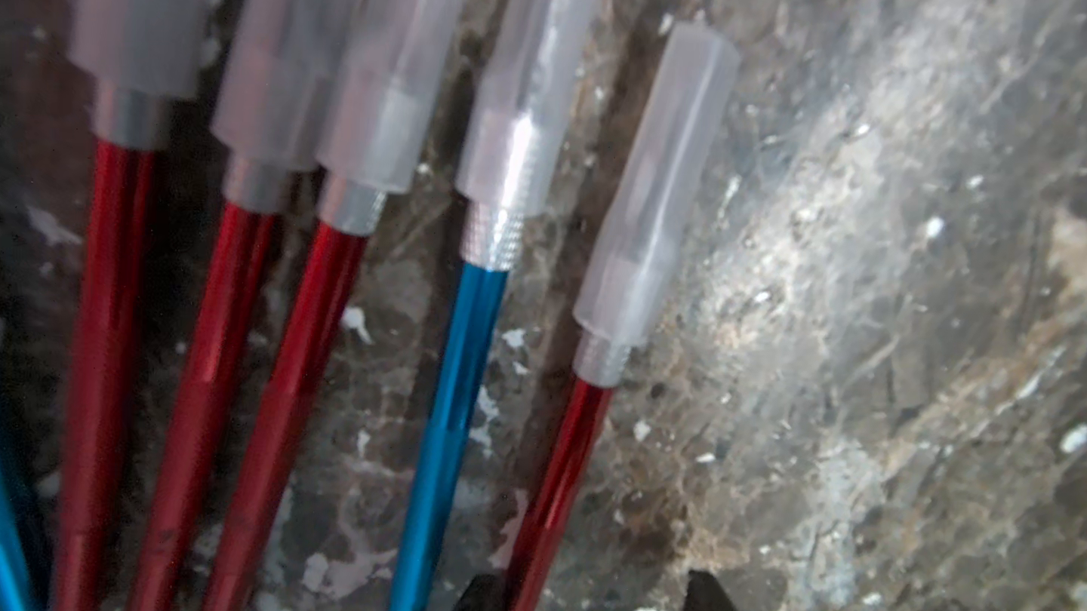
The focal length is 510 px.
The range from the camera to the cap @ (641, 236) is 3.0 inches.
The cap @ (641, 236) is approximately 0.4 inches in width.
